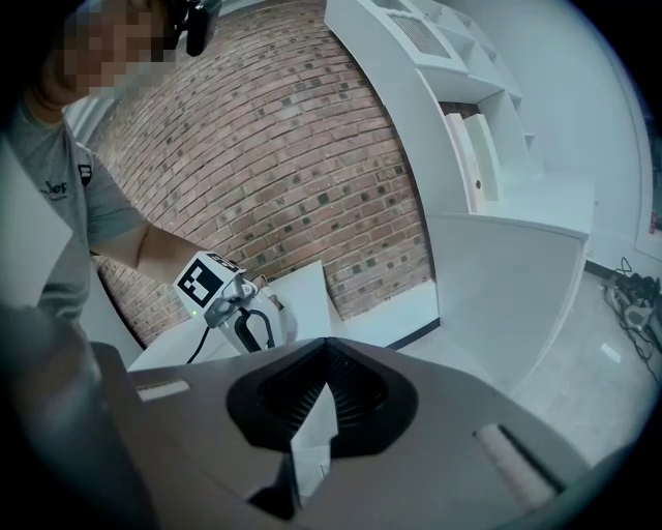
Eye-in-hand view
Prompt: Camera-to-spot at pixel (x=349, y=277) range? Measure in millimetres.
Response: approximately 745 mm

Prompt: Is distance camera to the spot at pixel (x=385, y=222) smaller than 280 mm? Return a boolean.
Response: false

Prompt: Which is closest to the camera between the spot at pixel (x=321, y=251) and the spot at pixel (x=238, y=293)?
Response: the spot at pixel (x=238, y=293)

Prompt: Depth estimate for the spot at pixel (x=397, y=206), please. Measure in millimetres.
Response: approximately 670 mm

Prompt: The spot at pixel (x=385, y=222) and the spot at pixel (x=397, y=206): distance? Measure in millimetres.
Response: approximately 96 mm

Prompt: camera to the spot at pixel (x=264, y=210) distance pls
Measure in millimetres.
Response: approximately 605 mm

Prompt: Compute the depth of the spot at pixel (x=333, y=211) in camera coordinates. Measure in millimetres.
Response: approximately 644 mm

